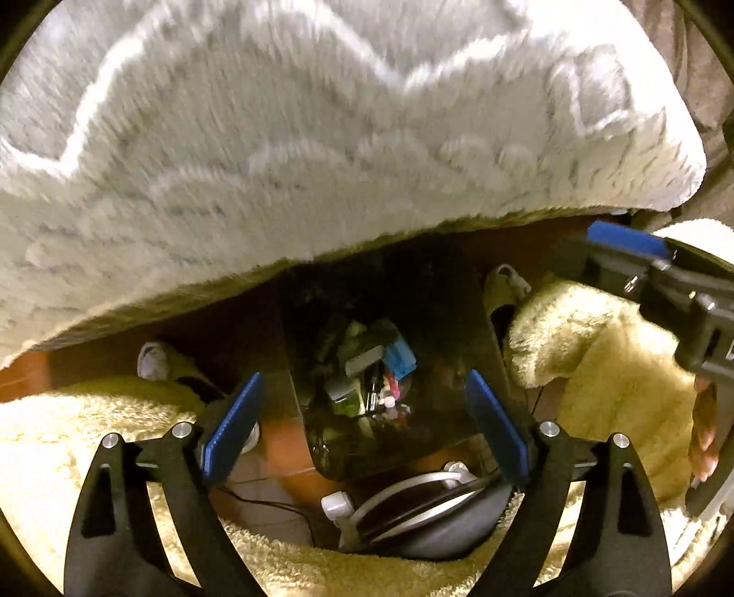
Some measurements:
Q1. hey which is further back, the grey patterned cushion at 321,138 or the surface at 275,229
A1. The surface at 275,229

Q2. How far into the scene is the surface at 252,156, counting from the camera?
A2. 67mm

Q3. I want to know how far the surface at 250,329 is from the camera.
A3. 417mm

Q4. Please report the distance between the lens and the surface at 417,152.
A4. 88mm

Q5. Depth of the surface at 456,146 from the viewer?
A5. 89mm

Q6. Does the surface at 279,265 lie beyond 200mm of the camera? (Y/N)
A6. N

